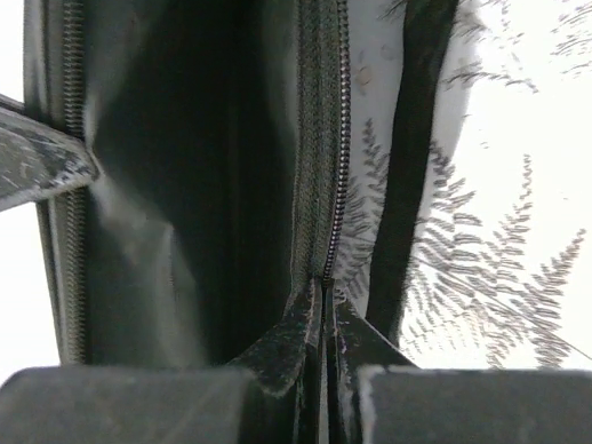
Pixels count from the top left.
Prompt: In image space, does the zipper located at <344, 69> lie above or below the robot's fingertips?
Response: Above.

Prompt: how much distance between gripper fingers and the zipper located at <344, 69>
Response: 71 mm.

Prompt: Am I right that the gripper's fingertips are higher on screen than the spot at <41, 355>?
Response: Yes.

